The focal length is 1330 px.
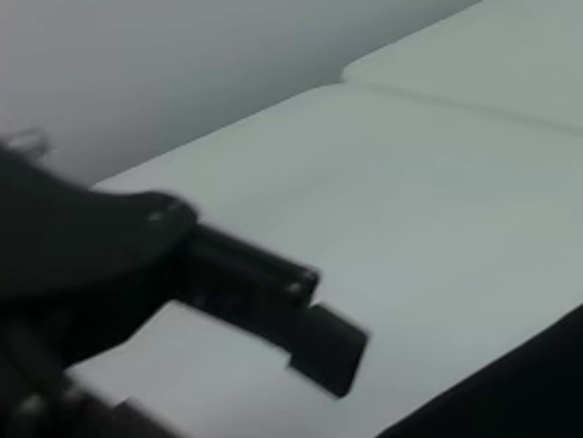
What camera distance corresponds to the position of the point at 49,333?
0.39 metres

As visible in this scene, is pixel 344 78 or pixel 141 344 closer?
pixel 141 344

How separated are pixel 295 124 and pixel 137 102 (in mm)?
115

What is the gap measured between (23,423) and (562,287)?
0.25 meters

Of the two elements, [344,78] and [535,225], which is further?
[344,78]

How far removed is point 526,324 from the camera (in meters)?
0.52

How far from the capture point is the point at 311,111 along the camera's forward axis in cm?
86.8

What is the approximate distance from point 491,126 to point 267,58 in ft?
0.81

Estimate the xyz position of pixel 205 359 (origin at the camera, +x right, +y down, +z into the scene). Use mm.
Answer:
(-35, 59, 577)

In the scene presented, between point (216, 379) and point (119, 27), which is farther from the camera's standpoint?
point (119, 27)

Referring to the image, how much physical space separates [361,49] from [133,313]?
58.8cm

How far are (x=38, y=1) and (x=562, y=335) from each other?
481 millimetres

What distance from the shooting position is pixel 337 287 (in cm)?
60.1

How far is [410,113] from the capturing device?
2.629ft

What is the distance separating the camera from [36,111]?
2.847ft

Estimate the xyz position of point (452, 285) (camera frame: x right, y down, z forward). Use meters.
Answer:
(0.068, 0.028, 0.568)

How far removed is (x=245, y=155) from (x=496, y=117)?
165mm

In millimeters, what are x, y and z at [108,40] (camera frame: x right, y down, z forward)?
(-118, -116, 879)

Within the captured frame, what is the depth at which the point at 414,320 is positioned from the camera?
549 millimetres

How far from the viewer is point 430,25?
99.7 centimetres

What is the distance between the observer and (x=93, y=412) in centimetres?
36.7
